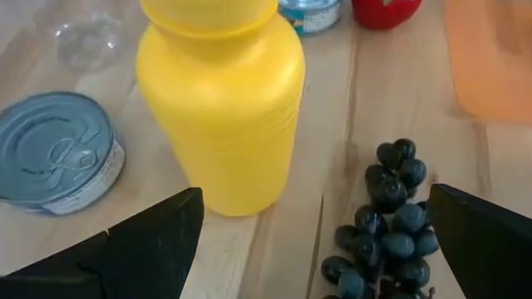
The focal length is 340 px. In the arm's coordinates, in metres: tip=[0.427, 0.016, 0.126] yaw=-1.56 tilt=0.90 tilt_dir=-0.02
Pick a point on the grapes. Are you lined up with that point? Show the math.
Grapes: at (387, 240)
Where the gripper would land, going straight down: (302, 278)
Gap right in the picture ≈ 0.049 m
Gap up in the picture ≈ 0.015 m
Picture right, in the arm's axes = (cos(yaw), sin(yaw)) = (cos(-1.56), sin(-1.56)) = (0.011, -1.000)
Picture up, in the arm's axes = (-sin(yaw), cos(yaw)) = (1.000, 0.011)
Move = gap right · picture right + gap up · picture up = 0.049 · (0.011, -1.000) + 0.015 · (1.000, 0.011) = (0.016, -0.049) m
Target = tip + move = (0.427, 0.016) + (0.016, -0.049) = (0.443, -0.033) m
Distance to move = √(0.016² + (-0.049)²) = 0.052 m
Lined up (within 0.02 m)? 0.052 ≥ 0.02, so no
